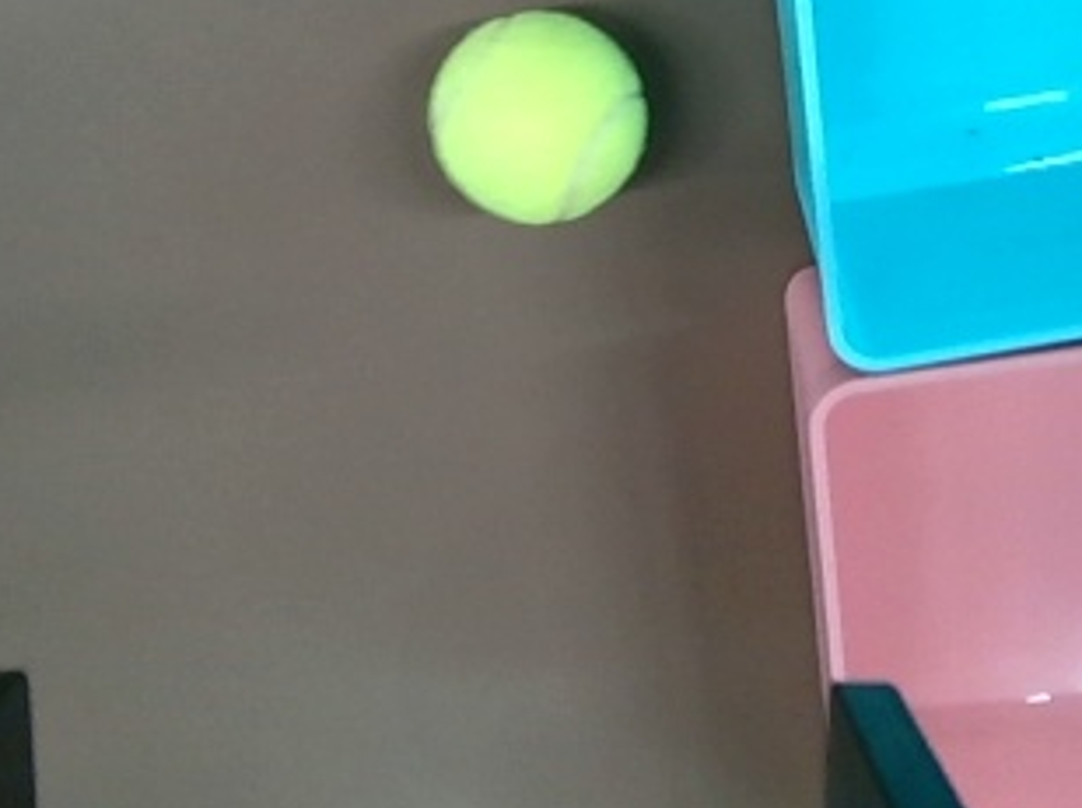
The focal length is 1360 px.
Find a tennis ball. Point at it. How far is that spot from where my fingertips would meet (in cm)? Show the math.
Where the fingertips would meet: pixel (441, 711), depth ≈ 16.4 cm
Tennis ball: pixel (533, 99), depth ≈ 41.3 cm
Ahead = object depth − fingertip depth = 41.3 − 16.4 = 24.9 cm
Right of the fingertips ≈ 1.2 cm
Down from the fingertips ≈ -9.6 cm
Total distance = √(ahead² + right² + down²) = √(24.9² + 1.2² + (-9.6)²) = 26.7 cm
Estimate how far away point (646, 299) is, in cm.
48.3
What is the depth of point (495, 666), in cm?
54.2
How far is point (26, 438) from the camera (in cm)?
50.4
